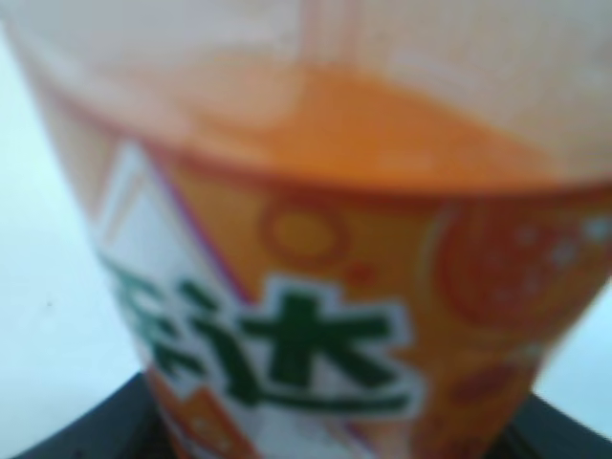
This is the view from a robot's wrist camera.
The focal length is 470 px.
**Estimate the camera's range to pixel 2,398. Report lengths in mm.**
179 mm.

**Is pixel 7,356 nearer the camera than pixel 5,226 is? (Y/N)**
Y.

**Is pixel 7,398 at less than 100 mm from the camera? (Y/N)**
N.

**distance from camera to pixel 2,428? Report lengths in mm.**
171 mm.

